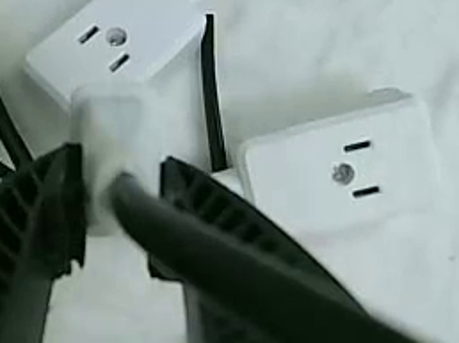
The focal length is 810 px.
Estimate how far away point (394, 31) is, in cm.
24.2
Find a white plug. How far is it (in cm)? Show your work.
Position in the image: (134, 29)
Edges: (92, 2), (152, 77)
Size in the image = sqrt((152 - 92)^2 + (77 - 2)^2) = 96 px
Actual size: about 2.8 cm
Depth = focal length * actual size / size in the image = 810 * 2.8 / 96 = 23.6 cm
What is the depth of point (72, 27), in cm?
22.1
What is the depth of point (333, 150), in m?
0.214
